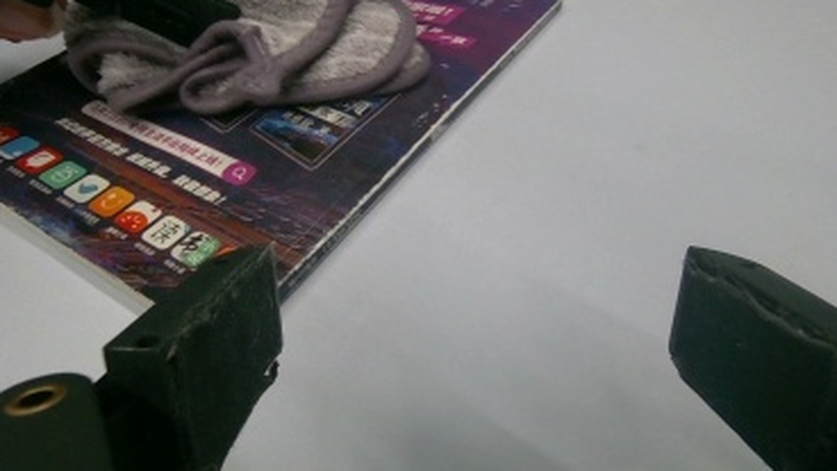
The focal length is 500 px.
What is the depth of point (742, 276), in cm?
8.0
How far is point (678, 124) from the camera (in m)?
0.21
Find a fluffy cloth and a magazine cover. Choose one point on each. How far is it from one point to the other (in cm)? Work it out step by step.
Fluffy cloth: at (317, 44), depth ≈ 19.6 cm
Magazine cover: at (160, 189), depth ≈ 17.4 cm
Offset in the image plane ≈ 7.9 cm
Depth offset = 19.6 - 17.4 = 2.2 cm
Total distance = √(offset in the image plane² + depth offset²) = √(7.9² + 2.2²) = 8.2 cm
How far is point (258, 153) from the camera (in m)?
0.19
